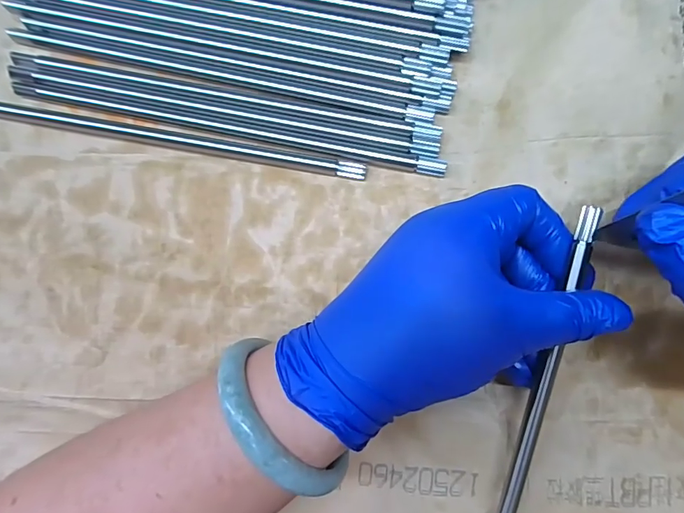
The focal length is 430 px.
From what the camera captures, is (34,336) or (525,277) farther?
(34,336)

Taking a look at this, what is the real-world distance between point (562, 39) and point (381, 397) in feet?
0.58

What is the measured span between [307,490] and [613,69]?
21.0cm

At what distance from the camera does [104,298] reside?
8.66 inches

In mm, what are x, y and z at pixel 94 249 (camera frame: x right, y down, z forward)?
(-127, -4, 229)

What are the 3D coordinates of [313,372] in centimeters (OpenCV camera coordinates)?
(-0.9, 3.9, 14.4)

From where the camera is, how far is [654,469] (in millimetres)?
188

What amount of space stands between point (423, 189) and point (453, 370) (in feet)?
0.32

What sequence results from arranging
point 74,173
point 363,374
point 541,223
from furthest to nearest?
1. point 74,173
2. point 541,223
3. point 363,374

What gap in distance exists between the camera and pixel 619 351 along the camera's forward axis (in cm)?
19.5

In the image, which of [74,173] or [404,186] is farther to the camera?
[74,173]

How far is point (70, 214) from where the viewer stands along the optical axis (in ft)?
0.78

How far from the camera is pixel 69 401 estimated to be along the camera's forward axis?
9.10 inches

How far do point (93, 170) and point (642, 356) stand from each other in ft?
0.96

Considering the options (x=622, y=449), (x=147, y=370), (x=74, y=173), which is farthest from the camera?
(x=74, y=173)

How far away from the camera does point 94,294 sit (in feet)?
0.72

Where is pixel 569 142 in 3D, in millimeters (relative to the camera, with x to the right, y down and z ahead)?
(102, -51, 188)

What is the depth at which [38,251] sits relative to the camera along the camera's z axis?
23.0cm

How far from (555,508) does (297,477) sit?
0.410ft

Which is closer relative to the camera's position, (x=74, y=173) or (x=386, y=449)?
(x=386, y=449)

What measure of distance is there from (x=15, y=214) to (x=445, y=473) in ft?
0.84

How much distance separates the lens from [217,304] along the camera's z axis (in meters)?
0.21

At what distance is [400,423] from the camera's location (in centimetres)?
20.3
